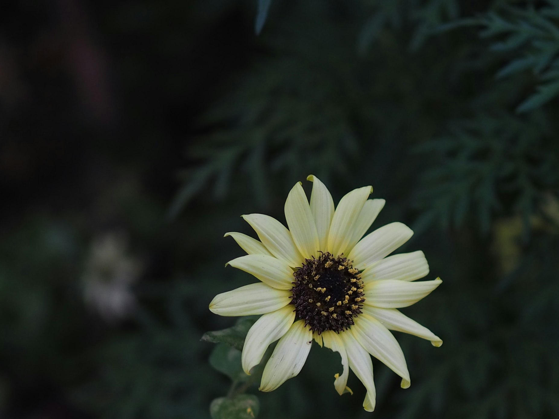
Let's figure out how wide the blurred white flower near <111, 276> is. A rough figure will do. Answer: 3 cm
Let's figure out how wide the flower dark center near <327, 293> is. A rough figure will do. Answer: 2 cm
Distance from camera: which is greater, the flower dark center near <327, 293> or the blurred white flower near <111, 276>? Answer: the blurred white flower
